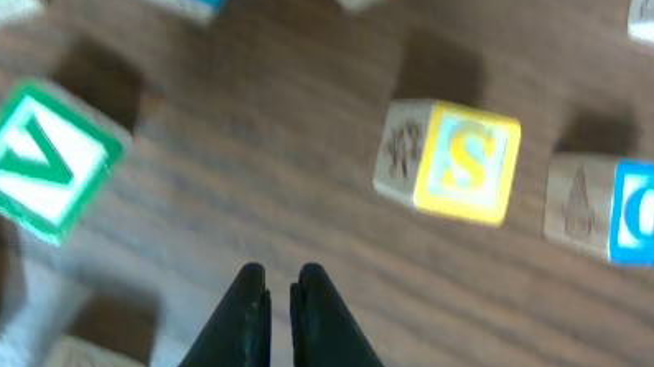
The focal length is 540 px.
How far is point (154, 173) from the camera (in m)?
0.17
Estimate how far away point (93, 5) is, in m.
0.16
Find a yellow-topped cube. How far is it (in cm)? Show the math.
Position in the image: (445, 165)
Opposite edges: (381, 145), (513, 173)
Size in the image = sqrt((513 - 381)^2 + (173 - 145)^2) = 135 px
True size ≈ 4.0 cm
Depth = focal length * true size / size in the image = 540 * 4.0 / 135 = 16.0 cm
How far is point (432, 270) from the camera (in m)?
0.18
